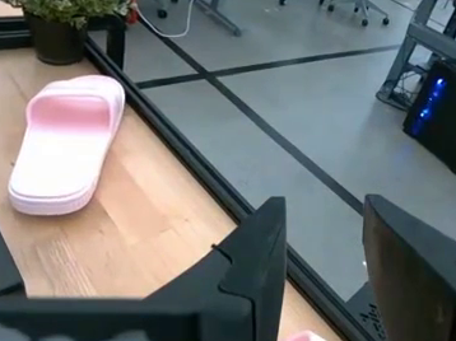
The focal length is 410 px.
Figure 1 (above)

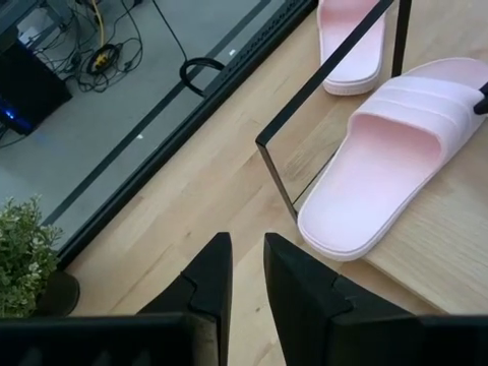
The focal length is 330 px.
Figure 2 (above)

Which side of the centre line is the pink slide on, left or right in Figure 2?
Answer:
Right
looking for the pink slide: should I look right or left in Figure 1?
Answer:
Left
